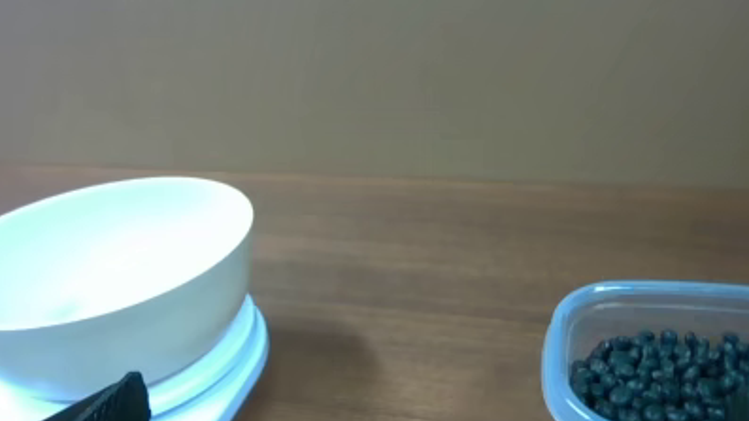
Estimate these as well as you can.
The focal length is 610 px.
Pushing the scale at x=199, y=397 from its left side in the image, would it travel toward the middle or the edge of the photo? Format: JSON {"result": "the middle"}
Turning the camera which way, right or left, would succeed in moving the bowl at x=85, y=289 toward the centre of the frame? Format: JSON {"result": "left"}
